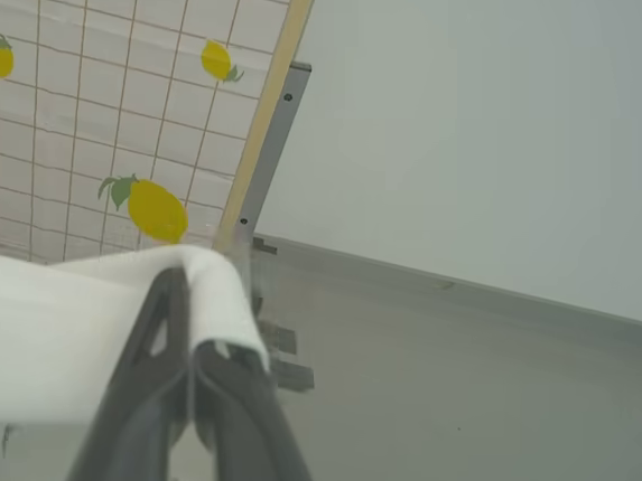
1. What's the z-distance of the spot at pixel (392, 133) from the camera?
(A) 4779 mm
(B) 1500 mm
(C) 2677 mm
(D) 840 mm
(D)
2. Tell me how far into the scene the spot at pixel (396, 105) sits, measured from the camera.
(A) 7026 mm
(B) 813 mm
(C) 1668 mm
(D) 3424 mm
(B)
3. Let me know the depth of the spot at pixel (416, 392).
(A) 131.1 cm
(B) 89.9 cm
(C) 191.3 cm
(B)
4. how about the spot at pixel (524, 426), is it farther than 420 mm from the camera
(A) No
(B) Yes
(B)
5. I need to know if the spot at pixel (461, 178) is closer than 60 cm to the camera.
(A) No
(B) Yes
(A)
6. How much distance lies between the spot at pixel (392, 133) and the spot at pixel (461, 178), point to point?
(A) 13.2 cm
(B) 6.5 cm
(A)
